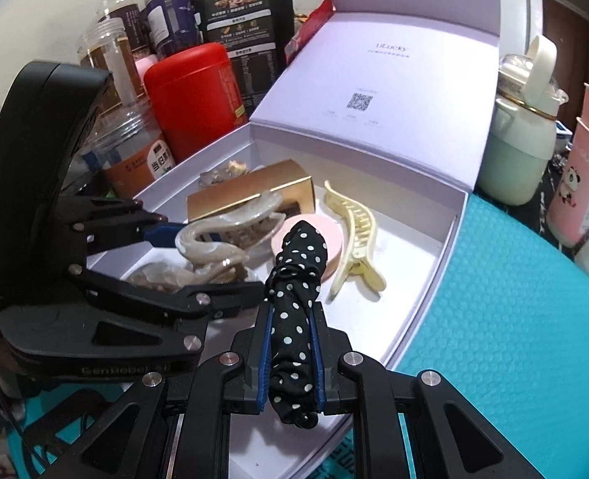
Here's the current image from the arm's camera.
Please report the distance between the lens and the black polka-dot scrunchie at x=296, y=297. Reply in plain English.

109 mm from the camera.

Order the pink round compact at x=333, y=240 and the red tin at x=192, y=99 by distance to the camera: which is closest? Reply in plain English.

The pink round compact is the nearer one.

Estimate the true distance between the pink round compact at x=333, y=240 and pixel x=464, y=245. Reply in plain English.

Around 114 mm.

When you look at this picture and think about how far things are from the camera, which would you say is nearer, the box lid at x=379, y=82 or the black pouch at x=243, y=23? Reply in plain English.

The box lid is nearer the lens.

